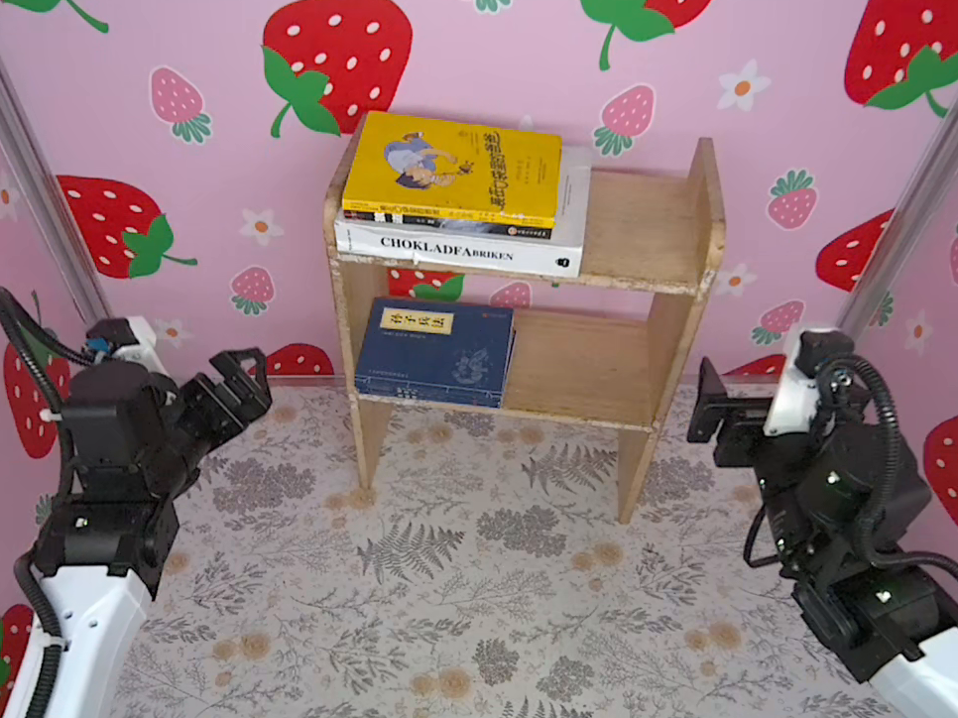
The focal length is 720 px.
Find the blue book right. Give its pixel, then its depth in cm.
(450, 353), 91.3 cm
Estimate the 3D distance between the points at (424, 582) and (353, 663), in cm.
14.8
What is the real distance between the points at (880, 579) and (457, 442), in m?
0.715
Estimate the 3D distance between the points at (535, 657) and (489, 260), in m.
0.503
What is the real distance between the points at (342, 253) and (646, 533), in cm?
59.0
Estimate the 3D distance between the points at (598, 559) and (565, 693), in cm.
20.4
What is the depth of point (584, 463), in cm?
114.1
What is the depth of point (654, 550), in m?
1.030
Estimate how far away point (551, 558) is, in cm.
102.6
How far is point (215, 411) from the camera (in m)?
0.650
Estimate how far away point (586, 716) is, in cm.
87.9
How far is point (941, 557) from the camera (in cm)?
52.5
